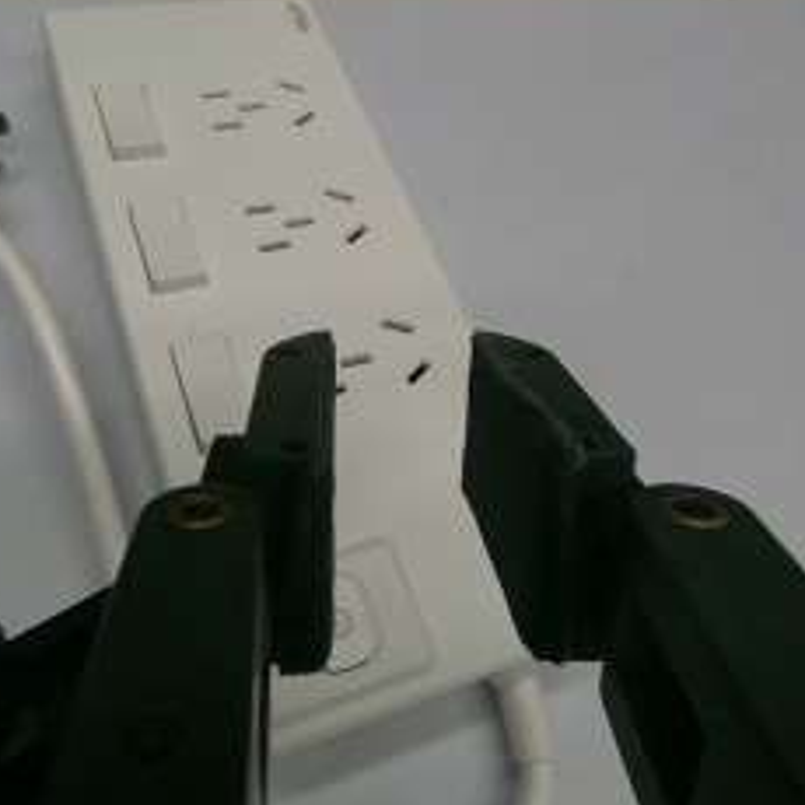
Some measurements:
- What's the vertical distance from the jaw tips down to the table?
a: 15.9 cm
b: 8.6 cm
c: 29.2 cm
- b
